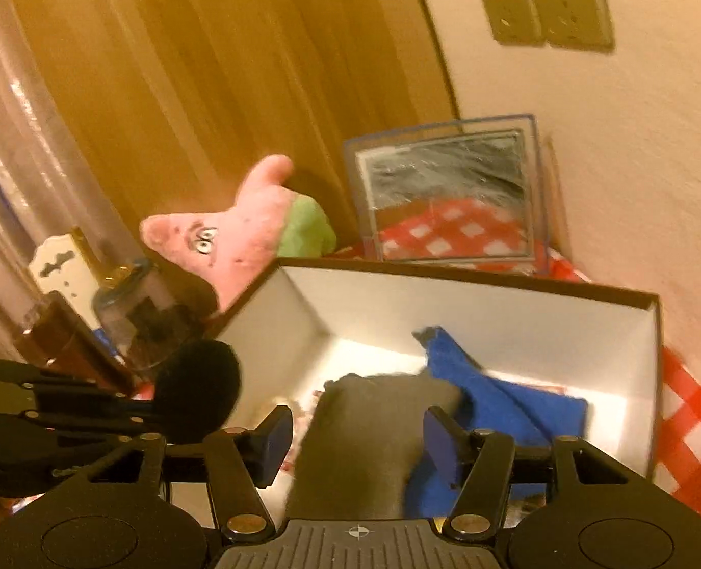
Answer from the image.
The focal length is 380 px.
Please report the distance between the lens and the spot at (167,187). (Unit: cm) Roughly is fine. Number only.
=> 46
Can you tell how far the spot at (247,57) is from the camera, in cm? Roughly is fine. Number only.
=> 41
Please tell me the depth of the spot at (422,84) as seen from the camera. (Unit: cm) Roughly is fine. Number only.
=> 48
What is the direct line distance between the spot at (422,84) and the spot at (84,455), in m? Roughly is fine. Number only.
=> 0.55
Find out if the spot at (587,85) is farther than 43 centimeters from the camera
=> no
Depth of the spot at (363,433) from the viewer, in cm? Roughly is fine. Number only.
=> 26
